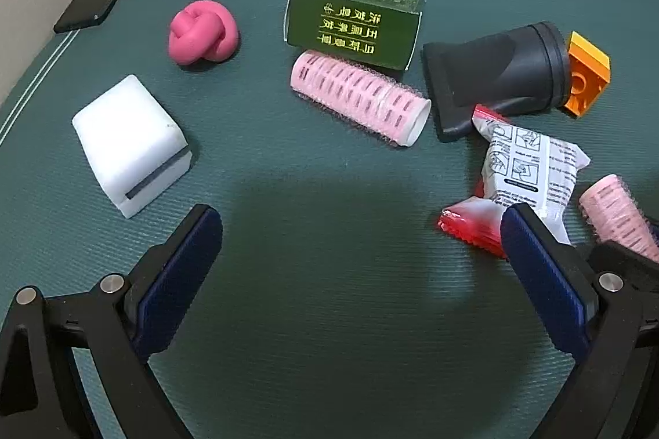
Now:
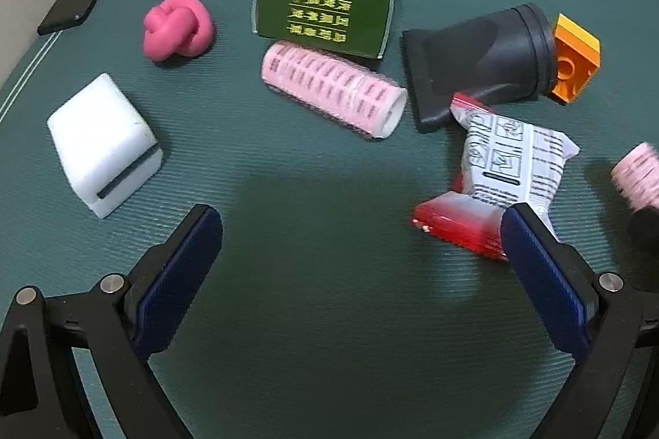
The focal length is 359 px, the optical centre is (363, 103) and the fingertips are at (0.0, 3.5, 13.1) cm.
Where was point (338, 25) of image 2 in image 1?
[367, 37]
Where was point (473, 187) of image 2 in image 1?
[495, 192]
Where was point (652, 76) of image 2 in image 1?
[658, 92]
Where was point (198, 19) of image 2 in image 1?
[225, 25]
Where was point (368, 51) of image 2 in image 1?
[395, 63]
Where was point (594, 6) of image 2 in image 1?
[604, 23]
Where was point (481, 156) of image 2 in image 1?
[502, 165]
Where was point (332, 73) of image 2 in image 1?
[360, 83]
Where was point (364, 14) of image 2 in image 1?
[392, 27]
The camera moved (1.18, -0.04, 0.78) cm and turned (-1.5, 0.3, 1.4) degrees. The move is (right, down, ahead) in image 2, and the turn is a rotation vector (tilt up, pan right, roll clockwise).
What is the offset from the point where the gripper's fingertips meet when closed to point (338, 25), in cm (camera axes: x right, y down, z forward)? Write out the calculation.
Match in image 1: (367, 37)
Lens distortion: small
With the camera's turn undone = (367, 37) rotated by (1.5, -0.3, -1.4) degrees = (363, 27)
Parallax in x = 363 - 338 = 25 px
Pixels from centre = 363 - 363 = 0 px
Depth = (focal length * move right - pixels from centre * move ahead) / parallax = (359 * 1.18 - 0 * 0.78) / 25 = (423.62 - 0) / 25 = 423.62 / 25 = 16.9 cm
Right of the camera = (x - centre x) * depth / focal length = (338 - 363) * 16.9 / 359 = -1.2 cm
Down from the camera = (y - centre y) * depth / focal length = (25 - 103) * 16.9 / 359 = -3.7 cm
From the fingertips = (right, down, depth) - fingertips = (-1.2, -3.7, 16.9) - (0.0, 3.5, 13.1) = (-1.2, -7.2, 3.8) cm
Between the fingers? no
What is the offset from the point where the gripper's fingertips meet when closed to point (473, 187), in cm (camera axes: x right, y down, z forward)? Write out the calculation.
Match in image 1: (495, 192)
Lens distortion: too large to triangulate
Estimated depth: about 13.2 cm
Right of the camera: about 4.2 cm
Down from the camera: about 3.3 cm
From the fingertips = (right, down, depth) - fingertips = (4.2, 3.3, 13.2) - (0.0, 3.5, 13.1) = (4.2, -0.2, 0.1) cm
Between the fingers? maybe
